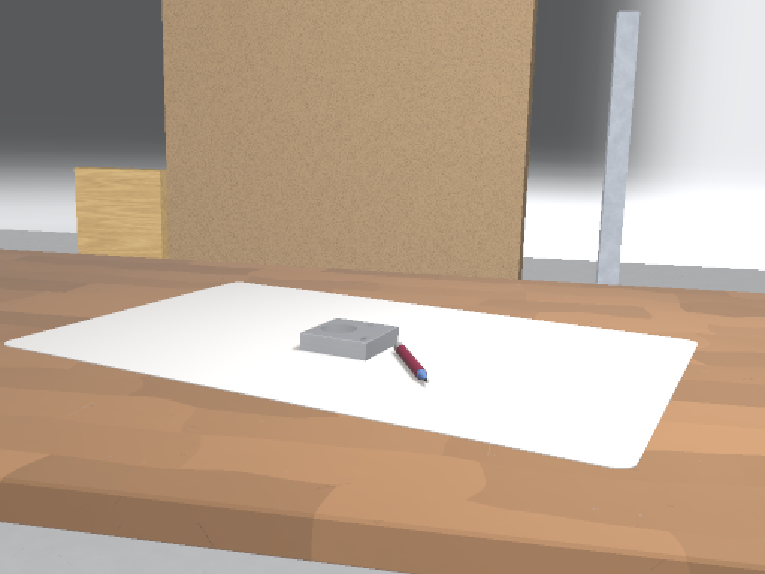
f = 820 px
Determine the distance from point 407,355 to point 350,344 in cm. Roughly 5.4 centimetres.
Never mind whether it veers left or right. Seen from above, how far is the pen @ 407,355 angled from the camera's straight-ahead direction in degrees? Roughly 12 degrees.
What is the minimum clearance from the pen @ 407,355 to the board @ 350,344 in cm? Roughly 1.0 centimetres.
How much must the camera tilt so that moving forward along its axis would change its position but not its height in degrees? Roughly 11 degrees.
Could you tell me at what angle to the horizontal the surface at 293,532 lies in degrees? Roughly 90 degrees.
